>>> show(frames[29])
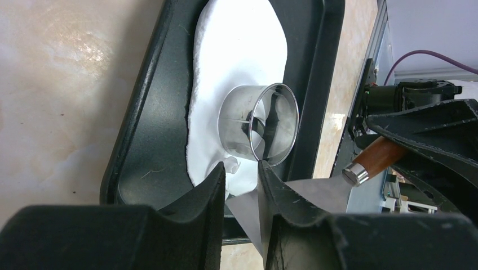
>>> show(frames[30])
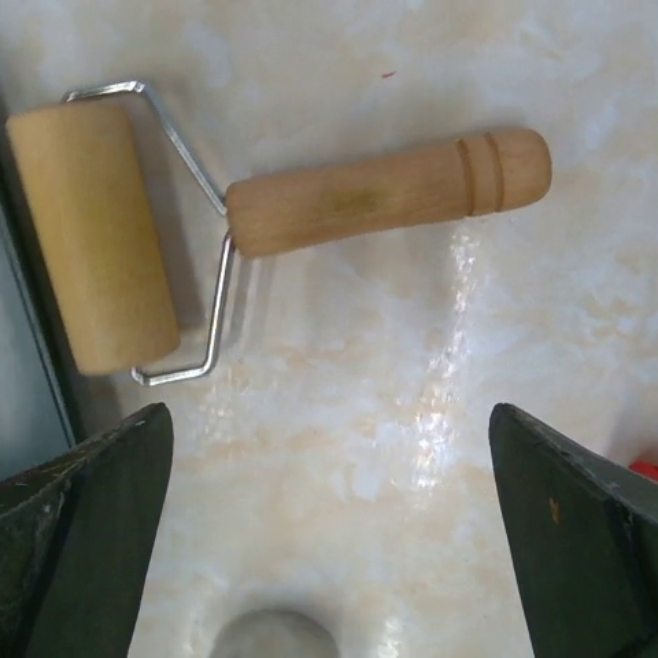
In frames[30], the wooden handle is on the right.
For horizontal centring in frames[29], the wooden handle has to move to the left.
